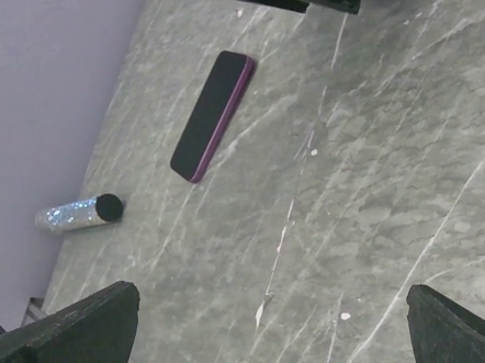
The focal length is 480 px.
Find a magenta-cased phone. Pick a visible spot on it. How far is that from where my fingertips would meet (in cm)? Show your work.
Where the fingertips would meet: pixel (270, 292), depth ≈ 14.9 cm
Magenta-cased phone: pixel (212, 115), depth ≈ 51.2 cm
Forward = object depth - fingertip depth = 51.2 - 14.9 = 36.3 cm
Right of the fingertips ≈ -7.6 cm
Down from the fingertips ≈ -14.4 cm
Total distance = √(forward² + right² + down²) = √(36.3² + (-7.6)² + (-14.4)²) = 39.8 cm
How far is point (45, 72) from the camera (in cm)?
75.3
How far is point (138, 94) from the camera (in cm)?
70.0
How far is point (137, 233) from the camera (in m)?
0.581
